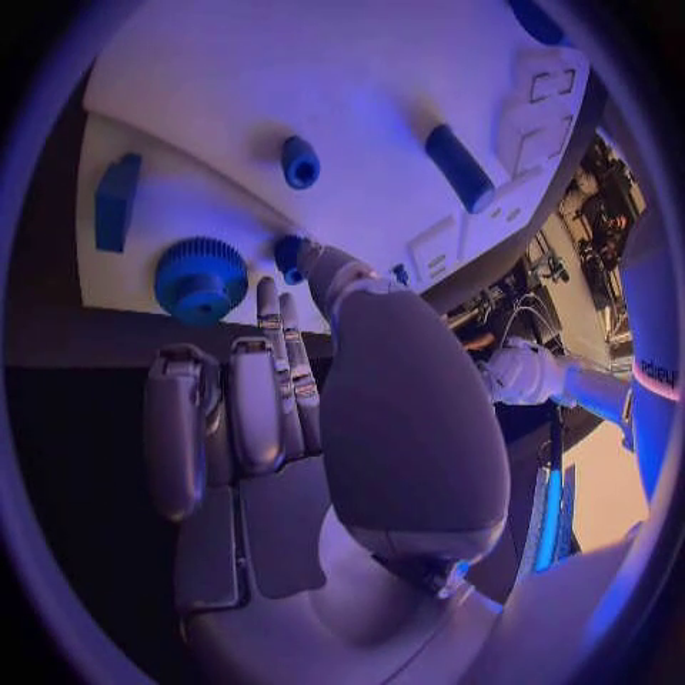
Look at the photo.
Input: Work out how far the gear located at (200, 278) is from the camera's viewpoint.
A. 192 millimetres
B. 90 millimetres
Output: B
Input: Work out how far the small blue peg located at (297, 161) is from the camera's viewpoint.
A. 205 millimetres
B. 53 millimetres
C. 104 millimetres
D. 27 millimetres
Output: B
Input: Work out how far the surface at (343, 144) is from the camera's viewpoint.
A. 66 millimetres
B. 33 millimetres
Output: A
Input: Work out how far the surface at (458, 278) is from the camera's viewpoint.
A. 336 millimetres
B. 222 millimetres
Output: A
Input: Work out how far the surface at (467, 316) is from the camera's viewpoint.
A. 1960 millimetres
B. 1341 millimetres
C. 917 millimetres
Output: B
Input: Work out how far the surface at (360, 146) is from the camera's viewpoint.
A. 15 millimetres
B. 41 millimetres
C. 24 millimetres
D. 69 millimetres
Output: D
